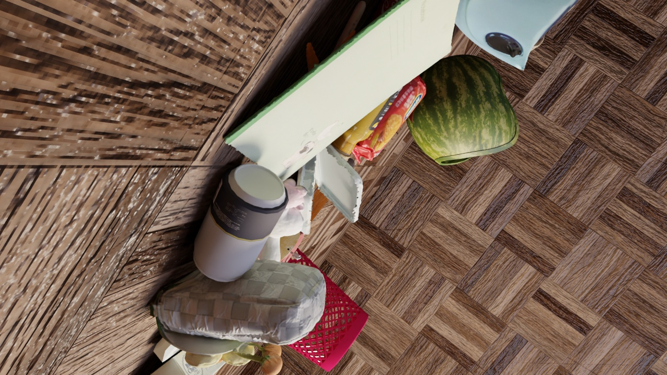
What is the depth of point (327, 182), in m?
0.622
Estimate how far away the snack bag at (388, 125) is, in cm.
77.9
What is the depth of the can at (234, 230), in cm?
47.1
